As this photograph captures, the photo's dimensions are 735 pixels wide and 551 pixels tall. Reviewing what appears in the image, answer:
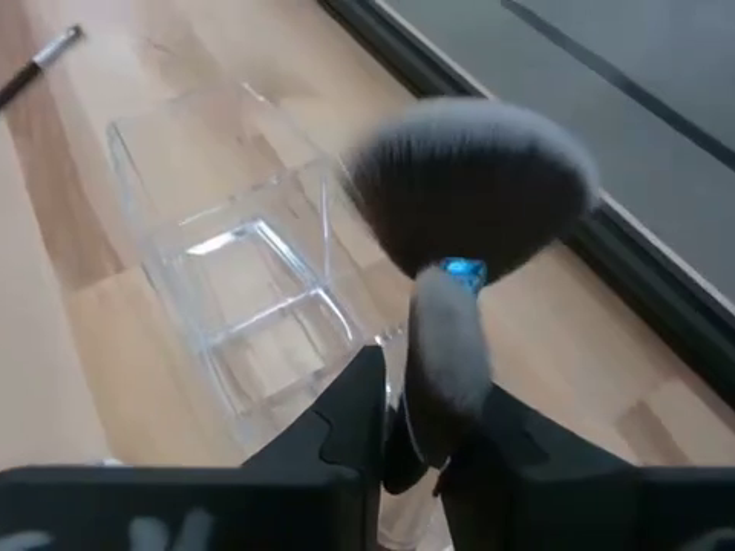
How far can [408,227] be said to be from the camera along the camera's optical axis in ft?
0.301

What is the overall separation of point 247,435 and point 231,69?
241mm

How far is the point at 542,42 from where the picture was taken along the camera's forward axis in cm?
182.8

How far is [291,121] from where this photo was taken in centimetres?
29.8

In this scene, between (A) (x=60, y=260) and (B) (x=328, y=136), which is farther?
(B) (x=328, y=136)

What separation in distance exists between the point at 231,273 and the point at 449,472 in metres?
0.175

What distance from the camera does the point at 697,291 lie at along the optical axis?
220 mm

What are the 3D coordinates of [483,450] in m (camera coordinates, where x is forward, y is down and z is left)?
(0.069, 0.024, -0.016)

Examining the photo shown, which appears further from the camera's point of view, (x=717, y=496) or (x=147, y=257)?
(x=147, y=257)

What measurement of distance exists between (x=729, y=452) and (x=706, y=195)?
1.511 metres

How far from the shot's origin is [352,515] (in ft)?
0.162

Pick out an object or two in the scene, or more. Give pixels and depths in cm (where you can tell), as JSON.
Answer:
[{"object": "fluffy brush", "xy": [469, 192], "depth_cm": 8.8}, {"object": "clear organizer", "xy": [247, 291]}]

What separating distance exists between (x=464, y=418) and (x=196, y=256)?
0.197 m

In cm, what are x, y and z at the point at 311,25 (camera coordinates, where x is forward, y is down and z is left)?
(35.6, -18.0, 4.0)

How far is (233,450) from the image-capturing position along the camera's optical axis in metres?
0.192

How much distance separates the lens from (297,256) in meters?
0.244

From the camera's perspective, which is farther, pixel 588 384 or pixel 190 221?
pixel 190 221

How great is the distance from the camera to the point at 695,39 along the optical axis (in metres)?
1.878
